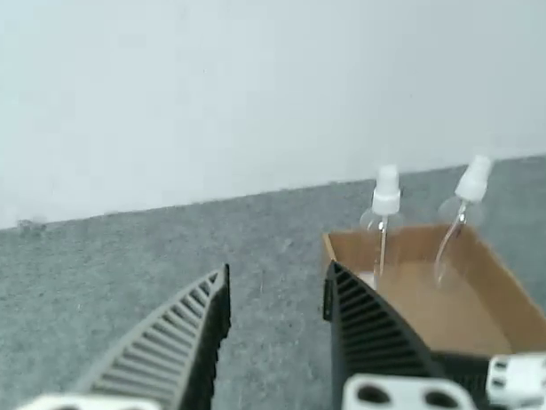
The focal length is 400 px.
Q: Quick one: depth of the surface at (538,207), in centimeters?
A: Looks like 52.4 centimeters.
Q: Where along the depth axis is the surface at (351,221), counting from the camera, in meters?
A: 0.507 meters or so.
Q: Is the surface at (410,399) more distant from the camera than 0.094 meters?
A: no
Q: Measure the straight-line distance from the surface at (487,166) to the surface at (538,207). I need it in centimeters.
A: Somewhere around 24.9 centimeters.
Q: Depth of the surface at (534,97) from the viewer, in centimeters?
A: Roughly 57.1 centimeters.
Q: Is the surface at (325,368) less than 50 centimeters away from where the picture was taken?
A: yes
